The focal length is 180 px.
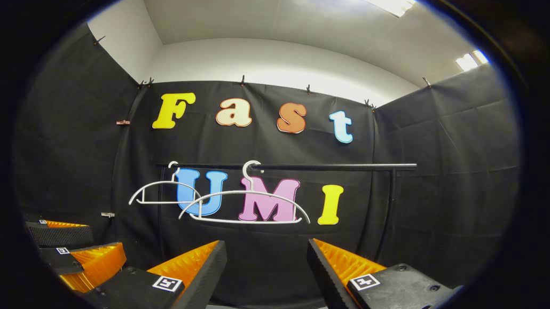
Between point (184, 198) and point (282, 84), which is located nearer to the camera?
point (184, 198)

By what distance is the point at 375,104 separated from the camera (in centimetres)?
136.3

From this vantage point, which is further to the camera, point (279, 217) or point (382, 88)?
point (382, 88)

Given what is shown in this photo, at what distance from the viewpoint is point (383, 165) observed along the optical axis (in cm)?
33.3

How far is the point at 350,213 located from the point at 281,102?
1.015 m

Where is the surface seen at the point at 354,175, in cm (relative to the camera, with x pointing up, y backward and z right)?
(-16.7, -113.5, 57.6)

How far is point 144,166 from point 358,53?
2810 millimetres

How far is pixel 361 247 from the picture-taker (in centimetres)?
103.9

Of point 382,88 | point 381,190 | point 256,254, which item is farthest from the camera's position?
point 382,88

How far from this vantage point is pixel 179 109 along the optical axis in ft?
3.233

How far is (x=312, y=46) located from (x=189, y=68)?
63.29 inches

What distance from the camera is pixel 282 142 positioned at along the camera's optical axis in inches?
42.65

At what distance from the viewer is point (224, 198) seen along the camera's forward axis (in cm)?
91.6

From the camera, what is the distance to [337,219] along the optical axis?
3.415 feet

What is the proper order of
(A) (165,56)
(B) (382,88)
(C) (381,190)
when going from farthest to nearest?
(B) (382,88) → (A) (165,56) → (C) (381,190)

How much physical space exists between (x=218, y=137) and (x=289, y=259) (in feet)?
3.191

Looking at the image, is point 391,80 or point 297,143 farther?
point 391,80

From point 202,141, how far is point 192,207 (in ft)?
1.489

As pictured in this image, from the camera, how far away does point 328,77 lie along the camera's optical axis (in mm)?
1692

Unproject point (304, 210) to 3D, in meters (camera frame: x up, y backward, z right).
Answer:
(-0.388, -0.999, 0.188)

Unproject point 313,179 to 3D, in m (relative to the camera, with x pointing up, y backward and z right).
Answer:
(-0.175, -1.060, 0.245)

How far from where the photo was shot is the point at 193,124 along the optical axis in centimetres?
98.5

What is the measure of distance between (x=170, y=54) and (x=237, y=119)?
1.518 m
